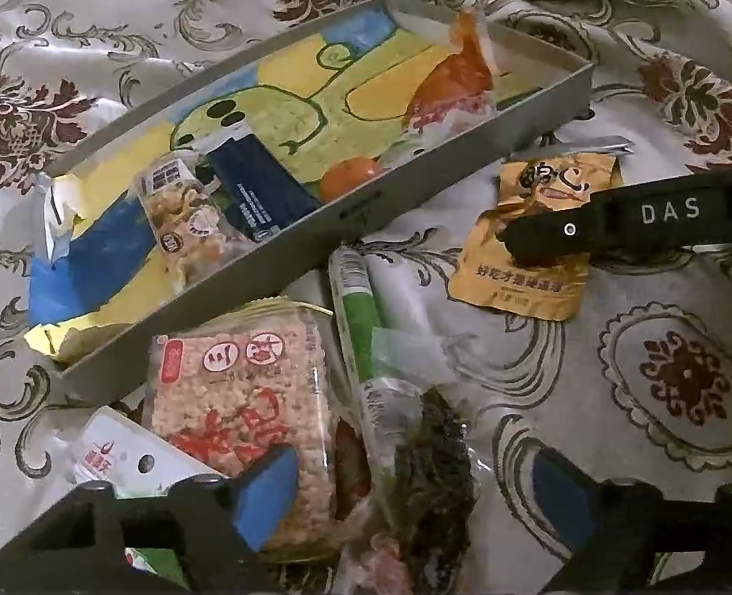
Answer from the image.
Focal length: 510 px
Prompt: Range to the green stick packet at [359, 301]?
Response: About 22.1 centimetres.

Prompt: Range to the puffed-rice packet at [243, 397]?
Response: About 18.5 centimetres.

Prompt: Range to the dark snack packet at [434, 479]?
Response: About 15.9 centimetres.

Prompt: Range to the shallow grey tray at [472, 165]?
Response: About 27.6 centimetres.

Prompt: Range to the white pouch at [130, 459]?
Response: About 17.3 centimetres.

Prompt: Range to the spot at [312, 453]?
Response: About 17.0 centimetres.

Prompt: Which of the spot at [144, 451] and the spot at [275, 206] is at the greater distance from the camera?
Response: The spot at [275, 206], I'd say.

